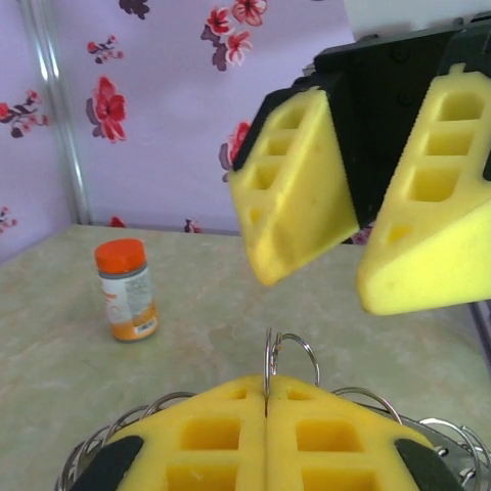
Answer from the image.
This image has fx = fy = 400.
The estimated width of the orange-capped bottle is 4.9 centimetres.
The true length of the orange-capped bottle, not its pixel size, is 11.5 centimetres.
